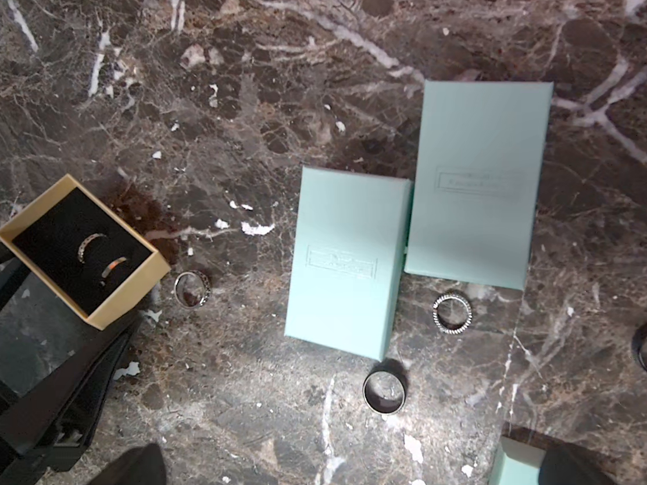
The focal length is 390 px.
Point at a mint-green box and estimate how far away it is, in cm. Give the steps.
Pixel: (482, 133)
Edge pixels: (416, 170), (538, 186)
Size in pixels = sqrt((538 - 416)^2 + (186 - 170)^2) = 123 px
Actual size: about 5.0 cm
Depth = focal length * actual size / size in pixels = 390 * 5.0 / 123 = 15.9 cm
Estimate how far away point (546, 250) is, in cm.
18.8
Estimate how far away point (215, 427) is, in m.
0.24
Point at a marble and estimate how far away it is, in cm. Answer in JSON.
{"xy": [168, 44], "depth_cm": 23.6}
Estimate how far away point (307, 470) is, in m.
0.23
